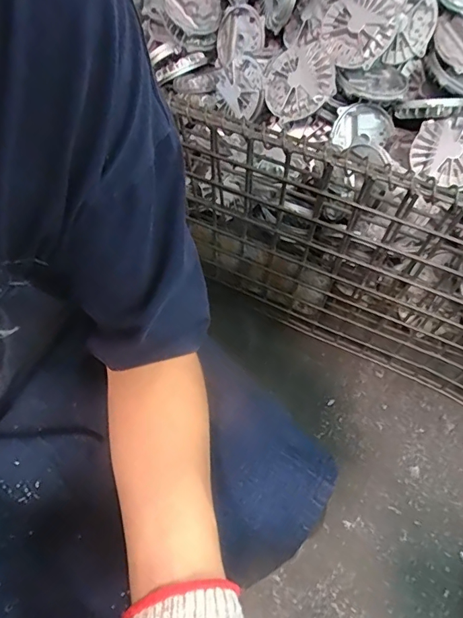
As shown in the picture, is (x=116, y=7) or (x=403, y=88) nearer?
(x=116, y=7)

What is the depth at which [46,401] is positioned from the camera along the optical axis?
0.446 meters

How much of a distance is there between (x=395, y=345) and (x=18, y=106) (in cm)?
66.0

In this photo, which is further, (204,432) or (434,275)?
(434,275)

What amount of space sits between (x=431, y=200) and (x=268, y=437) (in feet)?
1.063

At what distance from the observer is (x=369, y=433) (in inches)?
33.08

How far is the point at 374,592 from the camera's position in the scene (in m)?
0.727

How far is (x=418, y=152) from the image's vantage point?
639 millimetres

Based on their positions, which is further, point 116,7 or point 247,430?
point 247,430

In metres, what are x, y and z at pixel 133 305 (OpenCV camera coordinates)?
(-0.069, -0.002, 0.310)

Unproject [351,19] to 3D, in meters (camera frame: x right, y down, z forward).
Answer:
(0.183, -0.440, 0.673)

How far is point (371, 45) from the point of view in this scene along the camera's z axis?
0.653 meters

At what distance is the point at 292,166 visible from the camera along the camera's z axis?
55.2 cm

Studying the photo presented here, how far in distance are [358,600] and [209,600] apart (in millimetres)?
626

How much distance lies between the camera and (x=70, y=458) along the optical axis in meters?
0.409

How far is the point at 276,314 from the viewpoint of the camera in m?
0.826

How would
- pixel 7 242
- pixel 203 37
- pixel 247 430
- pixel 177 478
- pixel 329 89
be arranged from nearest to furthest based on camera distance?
pixel 7 242
pixel 177 478
pixel 247 430
pixel 329 89
pixel 203 37

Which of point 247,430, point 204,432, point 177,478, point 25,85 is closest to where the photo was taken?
point 25,85

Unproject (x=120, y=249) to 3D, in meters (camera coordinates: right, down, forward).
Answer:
(-0.071, -0.038, 0.283)

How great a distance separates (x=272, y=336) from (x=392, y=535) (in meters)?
0.424

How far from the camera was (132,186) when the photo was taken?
263mm

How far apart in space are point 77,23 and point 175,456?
0.256 metres
